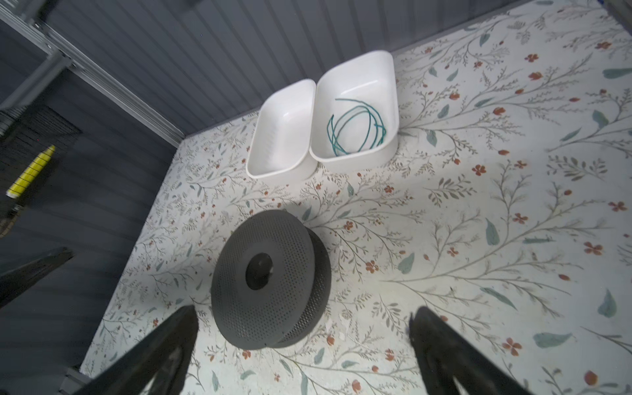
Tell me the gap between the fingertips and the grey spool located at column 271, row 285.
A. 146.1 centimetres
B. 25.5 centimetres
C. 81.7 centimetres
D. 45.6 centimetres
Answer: B.
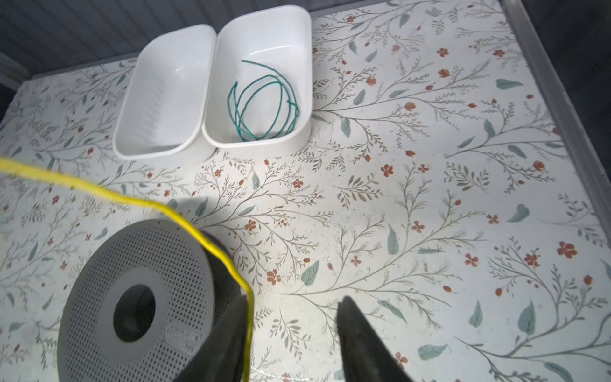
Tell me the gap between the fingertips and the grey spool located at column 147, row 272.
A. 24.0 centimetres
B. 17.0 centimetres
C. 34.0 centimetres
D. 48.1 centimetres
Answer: A.
